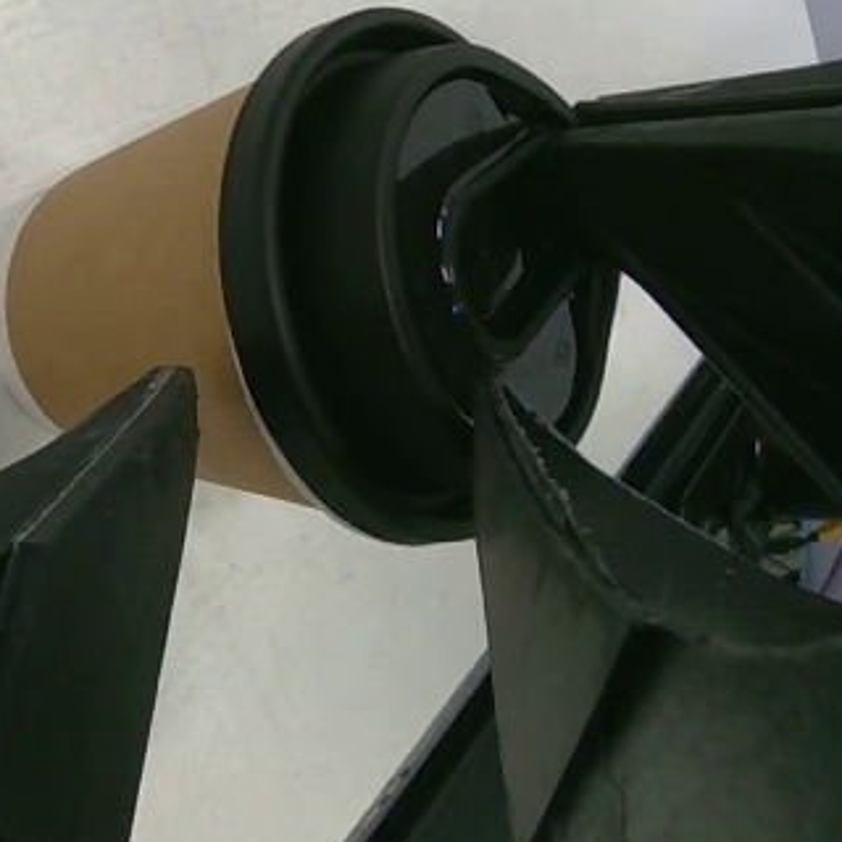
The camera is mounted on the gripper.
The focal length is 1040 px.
If the kraft-brown paper cup @ (127,296) gets towed away from the middle of the image, which side goes first, left or right? left
As the camera sees it, on which side, left or right, is the kraft-brown paper cup @ (127,296) free to be touched without a sideways swipe also catching the black lid @ (330,296)? left
